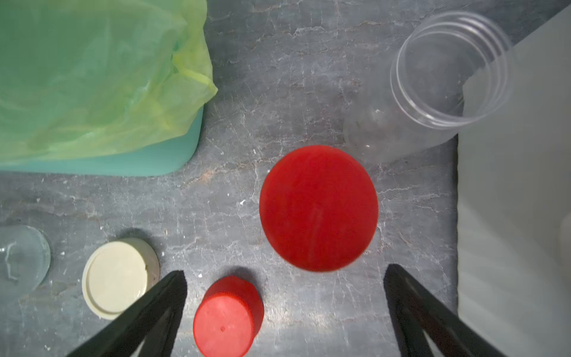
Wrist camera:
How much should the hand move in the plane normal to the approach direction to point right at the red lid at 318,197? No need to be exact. The gripper should go 19 millimeters right and 28 millimeters up.
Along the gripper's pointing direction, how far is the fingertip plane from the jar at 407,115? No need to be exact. Close to 66 millimeters.
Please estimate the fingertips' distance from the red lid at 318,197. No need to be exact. Roughly 45 millimeters.
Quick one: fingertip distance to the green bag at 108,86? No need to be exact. About 126 millimeters from the green bag at 108,86.
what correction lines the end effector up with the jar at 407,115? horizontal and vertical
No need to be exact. Go 79 millimeters right and 61 millimeters up.
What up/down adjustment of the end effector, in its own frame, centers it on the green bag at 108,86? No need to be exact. Shift 79 millimeters up.
